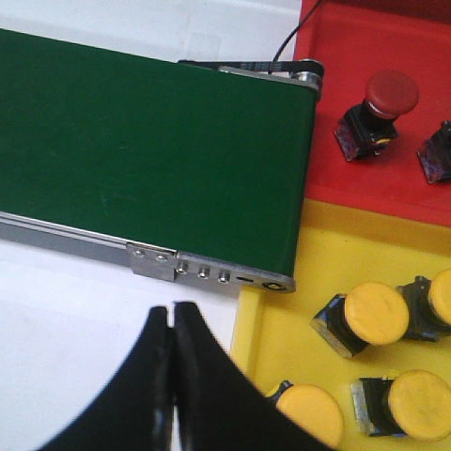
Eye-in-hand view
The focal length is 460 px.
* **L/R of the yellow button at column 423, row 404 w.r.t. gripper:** right
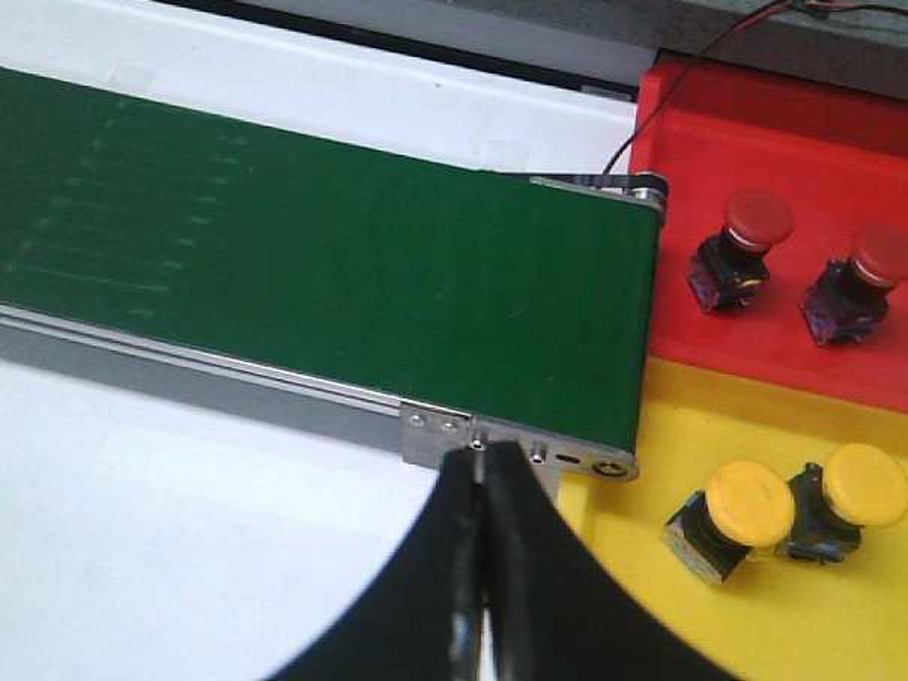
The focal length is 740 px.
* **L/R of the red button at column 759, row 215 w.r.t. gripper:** right
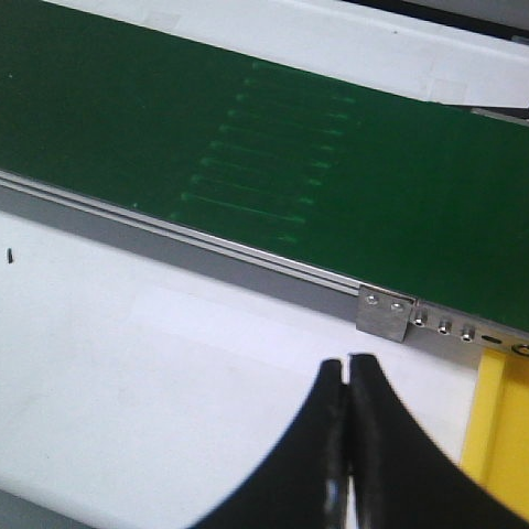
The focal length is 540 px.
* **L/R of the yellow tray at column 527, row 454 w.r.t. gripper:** right
